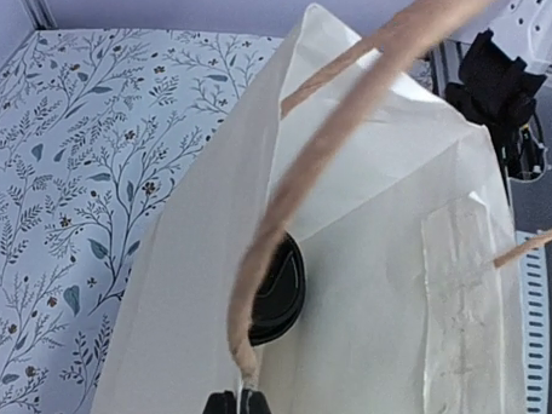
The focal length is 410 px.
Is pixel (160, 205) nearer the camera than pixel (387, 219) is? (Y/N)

N

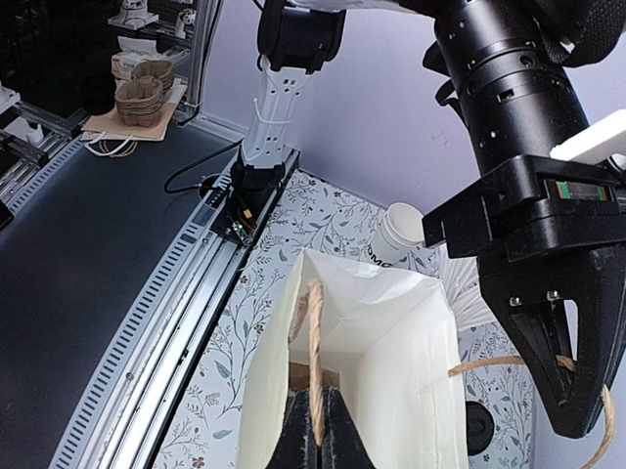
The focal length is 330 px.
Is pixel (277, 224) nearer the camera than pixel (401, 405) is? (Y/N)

N

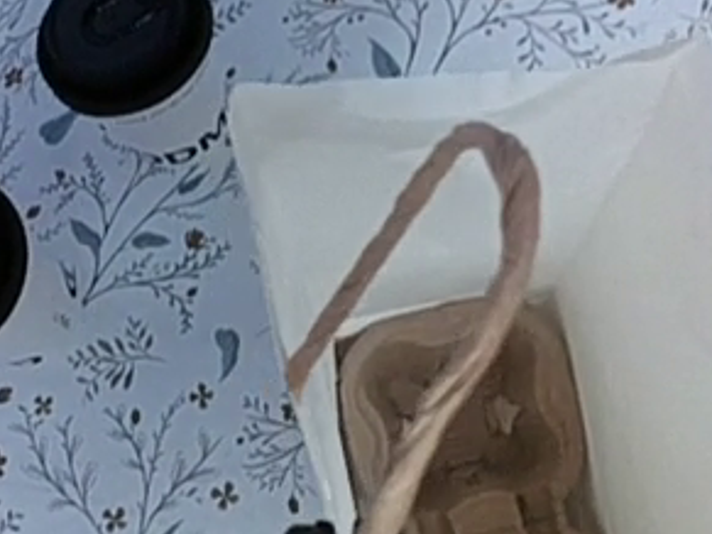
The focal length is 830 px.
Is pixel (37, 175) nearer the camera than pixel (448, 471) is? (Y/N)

N

